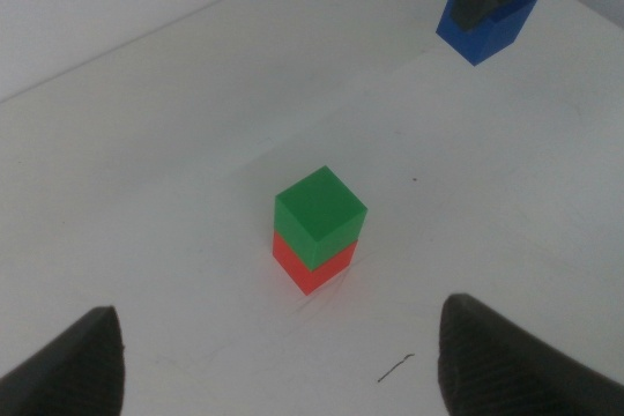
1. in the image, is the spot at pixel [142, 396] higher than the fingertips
no
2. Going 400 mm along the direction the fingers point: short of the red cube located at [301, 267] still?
no
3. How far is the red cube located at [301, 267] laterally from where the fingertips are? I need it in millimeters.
right by 24 mm
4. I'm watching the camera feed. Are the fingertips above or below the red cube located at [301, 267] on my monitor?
below
